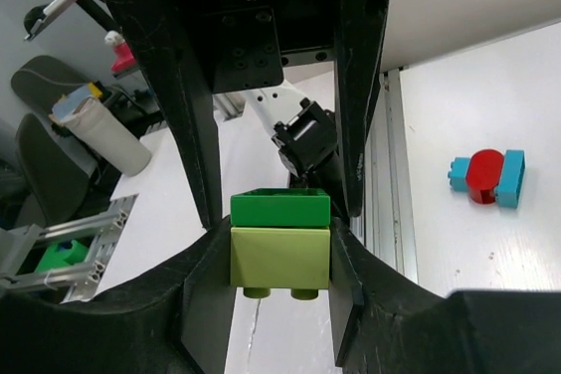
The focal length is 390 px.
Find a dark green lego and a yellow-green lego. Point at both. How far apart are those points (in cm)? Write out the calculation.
Dark green lego: at (279, 207), depth ≈ 12.5 cm
Yellow-green lego: at (279, 257), depth ≈ 12.3 cm
Offset across the image ≈ 1.6 cm
Depth offset = 12.5 - 12.3 = 0.2 cm
Distance = √(offset across the image² + depth offset²) = √(1.6² + 0.2²) = 1.6 cm
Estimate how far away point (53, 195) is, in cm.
170.8
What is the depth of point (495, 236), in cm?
44.6
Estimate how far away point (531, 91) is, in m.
0.553
